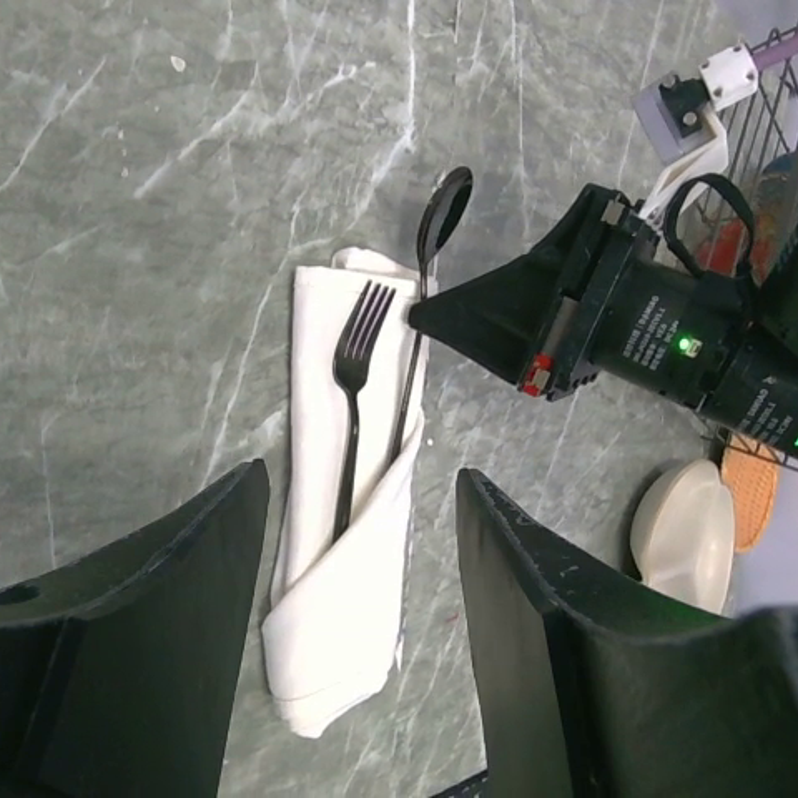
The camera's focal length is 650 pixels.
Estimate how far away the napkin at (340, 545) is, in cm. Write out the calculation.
Real size ≈ 26.3 cm
Edges: (324, 728), (368, 251)
Apparent size = √((368 - 324)² + (728 - 251)²) = 479 px
Distance from the camera = focal length · real size / apparent size = 650 · 26.3 / 479 = 35.7 cm
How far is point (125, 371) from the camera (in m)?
0.29
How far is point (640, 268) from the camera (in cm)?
29.1
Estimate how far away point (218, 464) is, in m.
0.33
